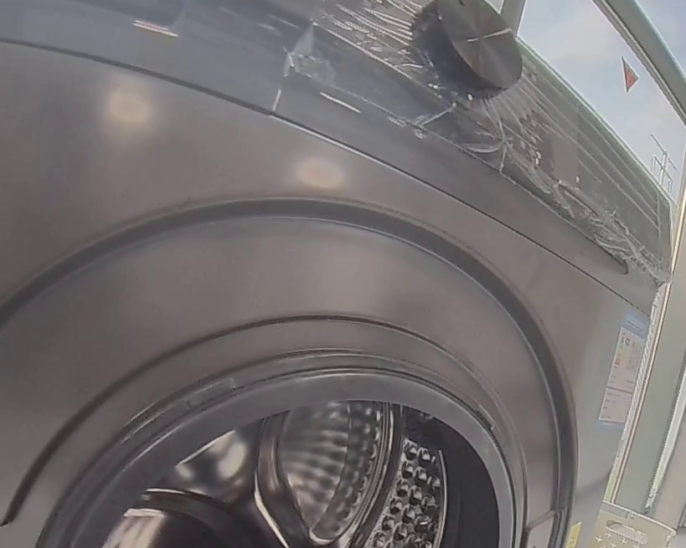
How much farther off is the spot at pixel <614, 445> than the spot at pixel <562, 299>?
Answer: 5.3 centimeters
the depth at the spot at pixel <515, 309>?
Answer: 26.1 centimeters
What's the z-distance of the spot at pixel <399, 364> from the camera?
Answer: 22.4 centimeters
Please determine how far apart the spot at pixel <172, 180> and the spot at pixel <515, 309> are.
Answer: 20.2 centimeters
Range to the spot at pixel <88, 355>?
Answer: 16.1 centimeters
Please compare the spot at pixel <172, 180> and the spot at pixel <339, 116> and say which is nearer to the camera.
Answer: The spot at pixel <172, 180>
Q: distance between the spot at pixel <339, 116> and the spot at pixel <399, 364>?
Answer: 12.2 centimeters
